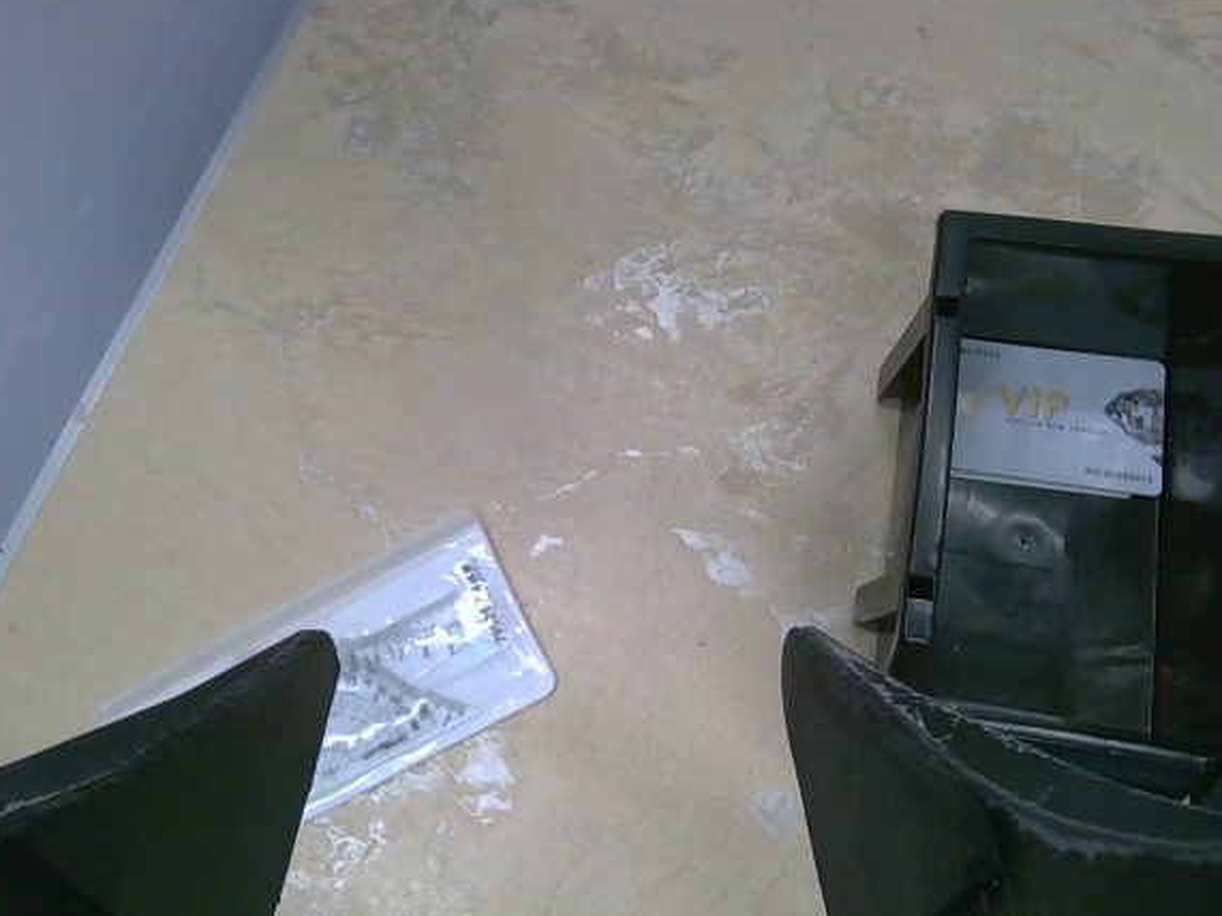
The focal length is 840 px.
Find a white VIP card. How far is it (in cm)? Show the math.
Position in the image: (1064, 420)
Endpoints: (1053, 486), (1069, 352)
Apparent span = sqrt((1069 - 1053)^2 + (486 - 352)^2) = 135 px
Actual span: about 5.4 cm
Depth = focal length * actual span / apparent span = 840 * 5.4 / 135 = 33.6 cm
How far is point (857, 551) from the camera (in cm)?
32.5
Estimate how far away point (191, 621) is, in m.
0.347
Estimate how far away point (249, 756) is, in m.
0.109
